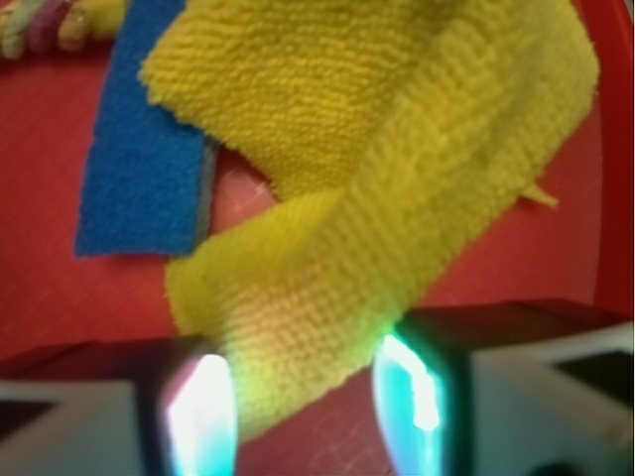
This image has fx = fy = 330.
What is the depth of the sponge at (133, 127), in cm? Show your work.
True span ≈ 2.5 cm
Edges: (96, 123), (203, 137)
Apparent span = sqrt((203 - 96)^2 + (137 - 123)^2) = 108 px
Distance from the camera = focal length * true span / apparent span = 330 * 2.5 / 108 = 7.6 cm
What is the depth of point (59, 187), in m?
0.091
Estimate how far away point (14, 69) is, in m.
0.088
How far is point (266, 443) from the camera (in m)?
0.097
